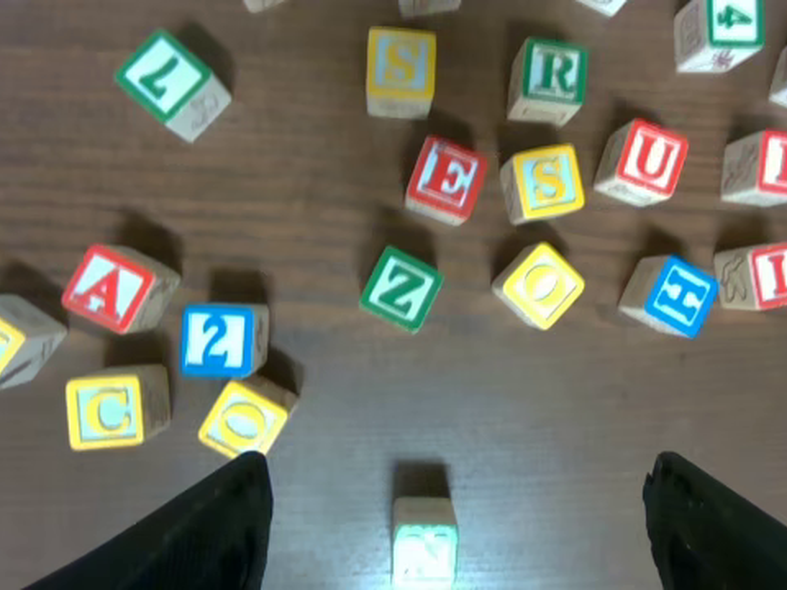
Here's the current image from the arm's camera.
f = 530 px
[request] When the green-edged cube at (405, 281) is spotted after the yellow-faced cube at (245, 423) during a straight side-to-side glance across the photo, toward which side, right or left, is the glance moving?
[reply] right
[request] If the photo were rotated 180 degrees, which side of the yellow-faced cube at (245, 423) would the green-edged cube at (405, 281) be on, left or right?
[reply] left
